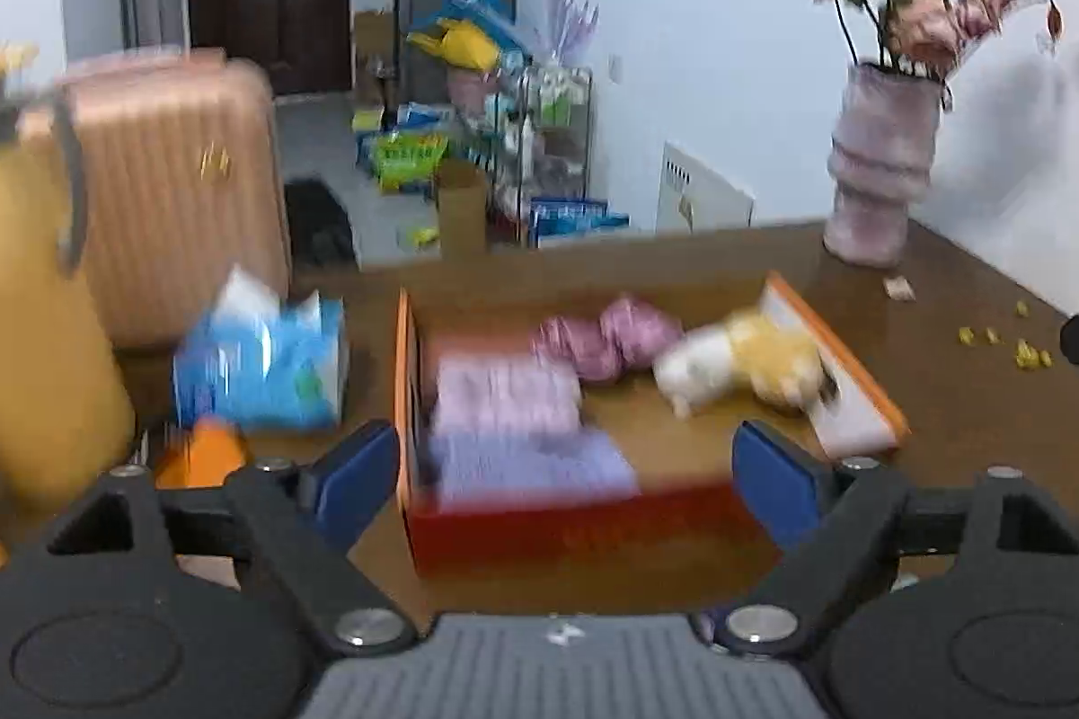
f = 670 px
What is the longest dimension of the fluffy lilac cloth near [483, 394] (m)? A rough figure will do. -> Roughly 0.10 meters.
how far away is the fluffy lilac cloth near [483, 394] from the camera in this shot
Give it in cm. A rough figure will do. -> Estimated at 46 centimeters.
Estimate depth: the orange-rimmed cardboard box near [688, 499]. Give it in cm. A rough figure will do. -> Depth: 37 centimeters.
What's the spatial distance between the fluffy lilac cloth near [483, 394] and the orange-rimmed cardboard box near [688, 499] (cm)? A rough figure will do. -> Roughly 16 centimeters.
